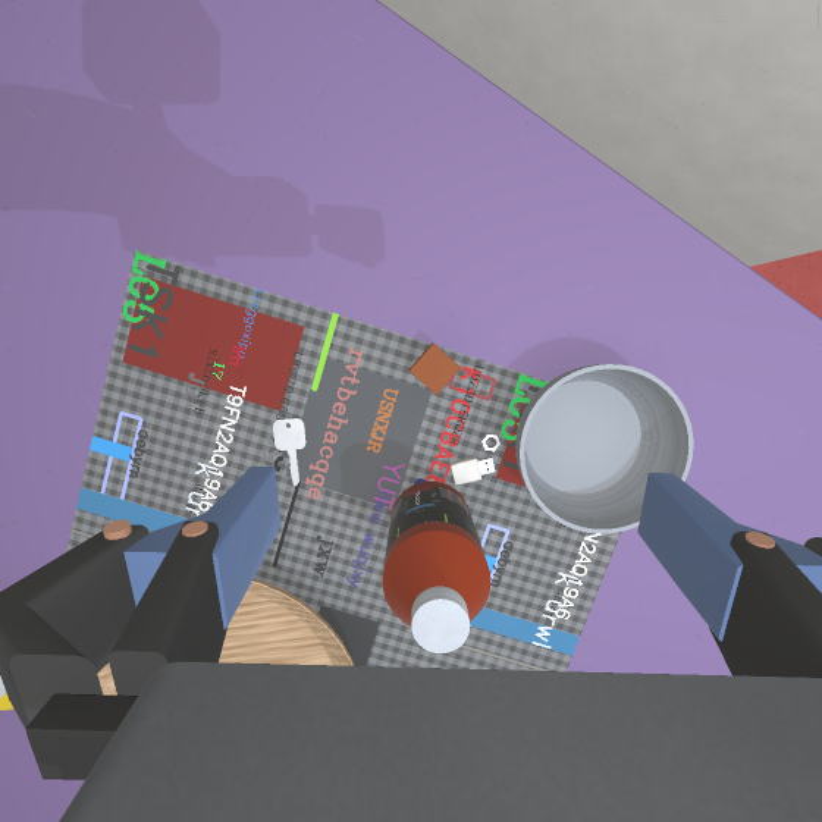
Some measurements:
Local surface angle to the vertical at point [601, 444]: 90 deg
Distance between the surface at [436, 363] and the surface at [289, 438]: 13 cm
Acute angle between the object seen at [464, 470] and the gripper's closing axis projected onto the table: 15 deg
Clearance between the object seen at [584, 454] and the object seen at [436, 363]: 6 cm
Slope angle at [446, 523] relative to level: 90 deg
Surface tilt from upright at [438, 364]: 90 deg
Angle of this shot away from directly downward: 8 deg
